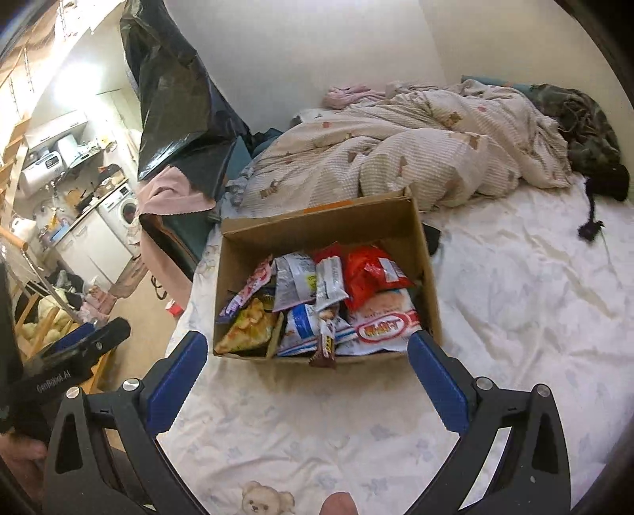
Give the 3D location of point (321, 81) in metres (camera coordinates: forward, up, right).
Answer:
(1.293, 1.215, 0.098)

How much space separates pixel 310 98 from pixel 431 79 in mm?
897

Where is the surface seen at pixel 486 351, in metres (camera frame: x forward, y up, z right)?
(0.239, -0.115, 0.234)

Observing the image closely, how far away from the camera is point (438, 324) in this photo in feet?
0.721

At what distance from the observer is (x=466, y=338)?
10.50 inches

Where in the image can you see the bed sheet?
(515, 317)

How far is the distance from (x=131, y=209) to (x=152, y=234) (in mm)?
2505

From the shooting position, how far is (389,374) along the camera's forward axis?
280 mm

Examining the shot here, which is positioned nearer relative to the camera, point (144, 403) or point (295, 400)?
point (144, 403)

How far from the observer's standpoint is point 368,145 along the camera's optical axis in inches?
22.33

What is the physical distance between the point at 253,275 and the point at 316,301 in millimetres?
111

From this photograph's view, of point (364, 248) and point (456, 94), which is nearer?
point (364, 248)

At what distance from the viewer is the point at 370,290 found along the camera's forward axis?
0.294 meters

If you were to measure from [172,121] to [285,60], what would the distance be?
97.9cm

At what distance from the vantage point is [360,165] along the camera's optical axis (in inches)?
21.11

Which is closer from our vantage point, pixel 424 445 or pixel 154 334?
pixel 424 445

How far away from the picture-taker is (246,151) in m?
1.258

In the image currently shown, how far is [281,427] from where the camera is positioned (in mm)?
270
